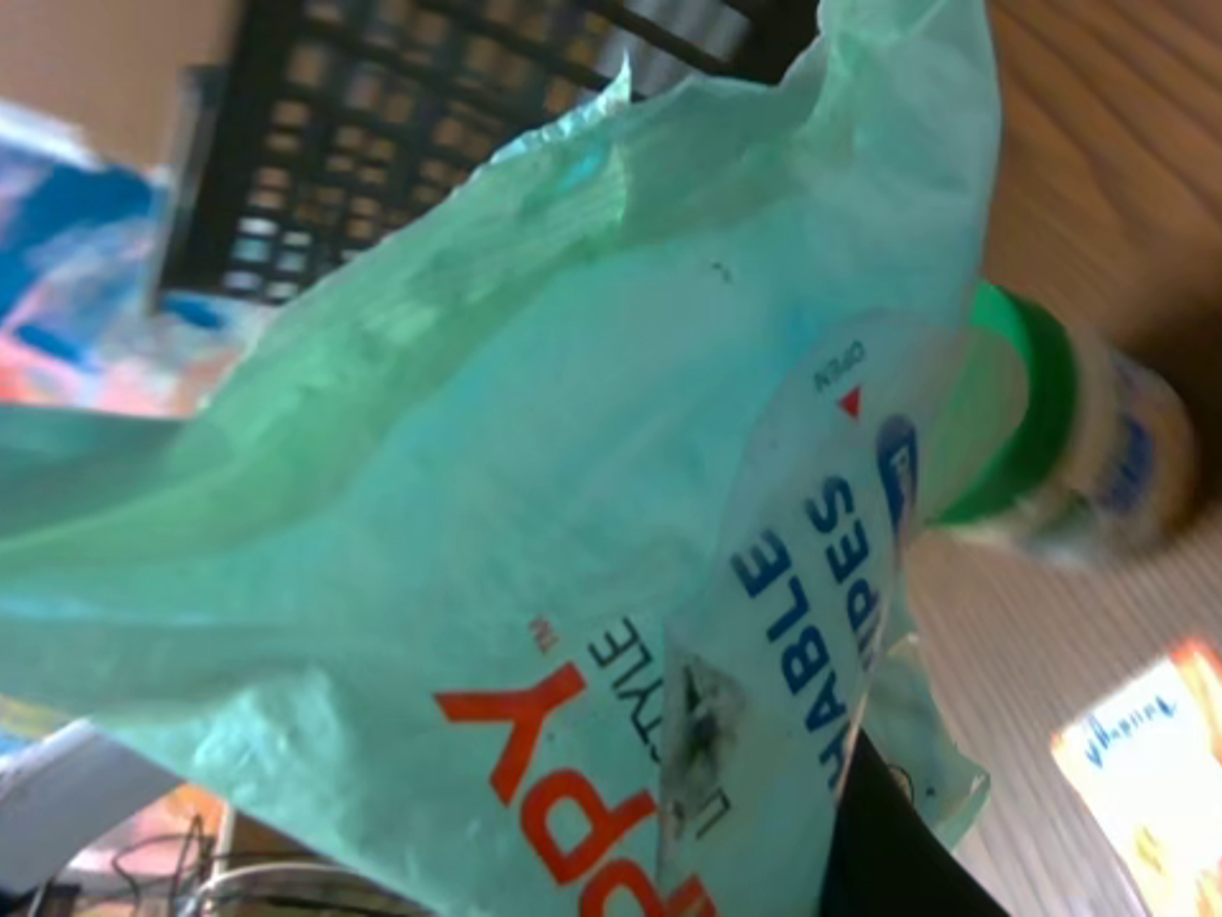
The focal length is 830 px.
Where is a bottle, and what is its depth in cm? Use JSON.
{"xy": [1075, 497], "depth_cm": 20.3}
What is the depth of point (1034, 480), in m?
0.199
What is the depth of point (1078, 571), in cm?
25.4
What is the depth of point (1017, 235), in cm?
30.4
